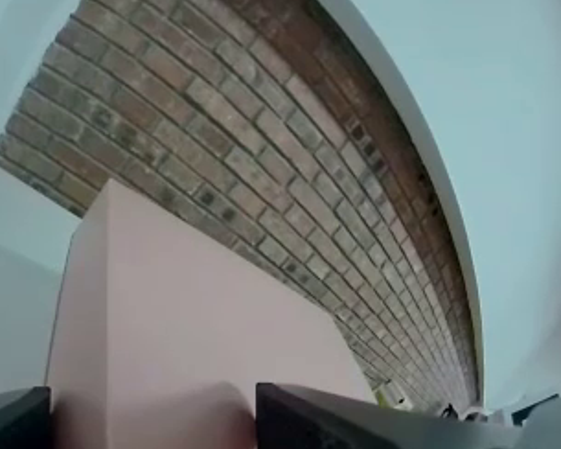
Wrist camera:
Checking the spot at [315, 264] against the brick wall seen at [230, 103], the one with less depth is the brick wall seen at [230, 103].
